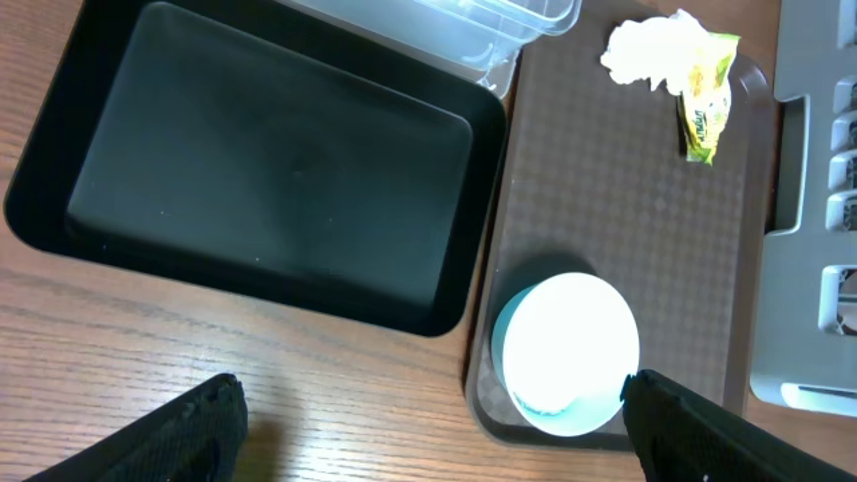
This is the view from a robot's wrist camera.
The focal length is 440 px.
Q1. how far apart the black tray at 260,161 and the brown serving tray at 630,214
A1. 12.7 in

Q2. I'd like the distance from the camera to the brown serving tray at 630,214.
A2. 15.9 in

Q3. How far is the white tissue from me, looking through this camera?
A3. 15.4 in

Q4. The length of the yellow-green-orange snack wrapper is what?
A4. 4.7 in

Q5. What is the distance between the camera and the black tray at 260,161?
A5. 12.0 in

